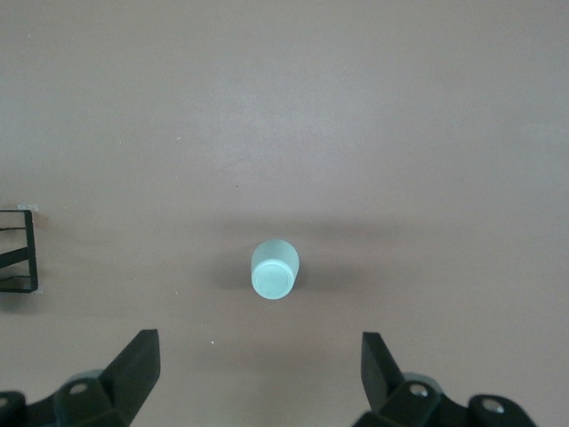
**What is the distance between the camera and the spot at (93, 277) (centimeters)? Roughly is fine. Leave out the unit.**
54

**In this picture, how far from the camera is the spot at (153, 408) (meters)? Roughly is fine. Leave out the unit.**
0.58

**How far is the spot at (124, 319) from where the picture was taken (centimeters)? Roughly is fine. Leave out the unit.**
55

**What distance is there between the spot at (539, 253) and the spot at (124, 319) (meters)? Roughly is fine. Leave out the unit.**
0.66

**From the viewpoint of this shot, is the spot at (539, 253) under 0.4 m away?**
no

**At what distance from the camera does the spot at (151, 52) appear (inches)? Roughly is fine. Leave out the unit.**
19

